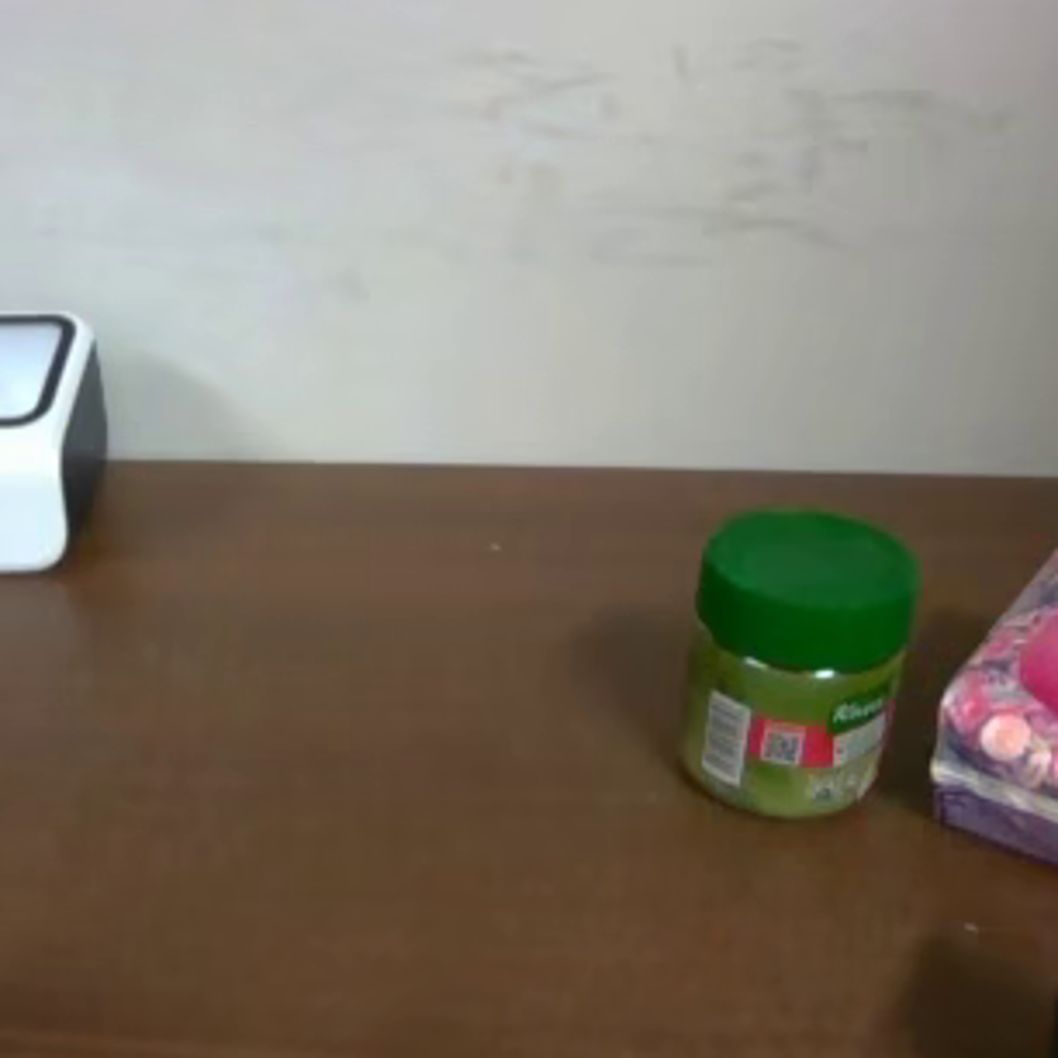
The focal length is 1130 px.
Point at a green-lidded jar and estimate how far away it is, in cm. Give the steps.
Pixel: (807, 589)
Endpoints: (770, 815), (820, 514)
Apparent span = sqrt((820 - 770)^2 + (815 - 514)^2) = 305 px
Real span ≈ 9.8 cm
Distance = focal length * real span / apparent span = 1130 * 9.8 / 305 = 36.3 cm
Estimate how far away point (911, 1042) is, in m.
0.292
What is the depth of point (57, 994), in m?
0.305
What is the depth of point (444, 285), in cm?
58.6
